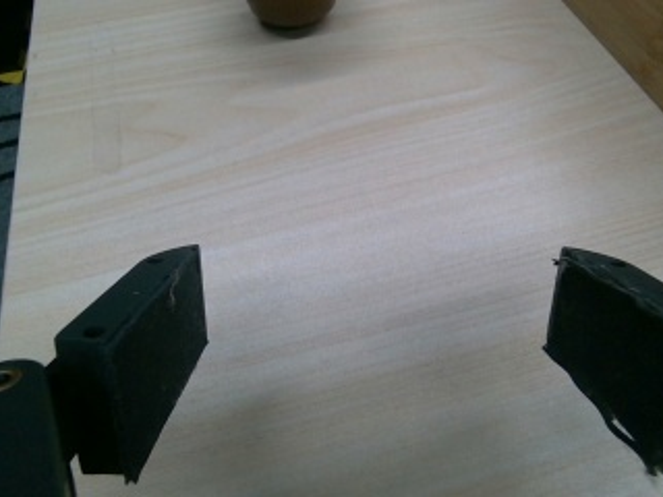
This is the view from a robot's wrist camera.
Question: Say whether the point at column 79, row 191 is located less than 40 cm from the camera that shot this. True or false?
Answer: True.

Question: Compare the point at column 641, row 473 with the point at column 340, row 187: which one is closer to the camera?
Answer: point at column 641, row 473

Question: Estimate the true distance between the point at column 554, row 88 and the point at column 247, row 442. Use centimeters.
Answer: 16.2

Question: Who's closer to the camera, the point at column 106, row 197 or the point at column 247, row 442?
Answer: point at column 247, row 442

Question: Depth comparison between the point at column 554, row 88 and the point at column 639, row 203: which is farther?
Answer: point at column 554, row 88

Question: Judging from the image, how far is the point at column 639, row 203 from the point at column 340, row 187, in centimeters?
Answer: 9.5

